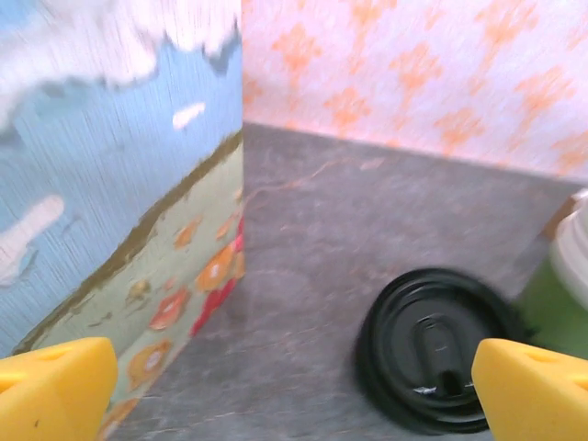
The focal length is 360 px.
Q1. Need depth of the spot at pixel (266, 216) from the camera. Measure in cm.
A1. 37.0

Q2. I want to know how far the spot at pixel (446, 50) is from the camera. Measure in cm.
A2. 39.6

Q3. Of the two, the spot at pixel (438, 150) and the spot at pixel (253, 279), which one is farther back?
A3. spot at pixel (438, 150)

Q4. Compared with the spot at pixel (132, 127), is the spot at pixel (523, 29) closer to the camera?
A4. no

Q5. What's the distance from my viewpoint to the spot at pixel (330, 149)? Measure in cm.
A5. 46.0

Q6. Estimate the true distance between the spot at pixel (438, 150) and the spot at pixel (446, 50). Measure in cm.
A6. 12.4

Q7. Roughly how far is the spot at pixel (253, 279) from the spot at pixel (523, 29) in the actual scene? Measure in cm.
A7. 37.1

Q8. how far away is the spot at pixel (266, 216) from the spot at pixel (330, 149)
Measure in cm.
A8. 14.6

